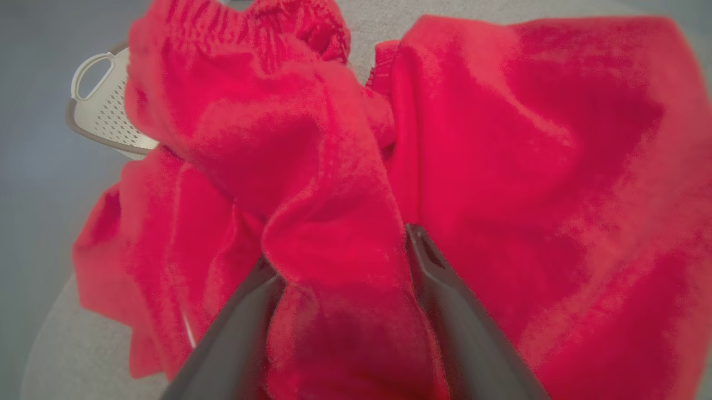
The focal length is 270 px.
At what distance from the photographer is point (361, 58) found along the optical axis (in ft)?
0.57

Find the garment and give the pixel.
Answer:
[500,139]
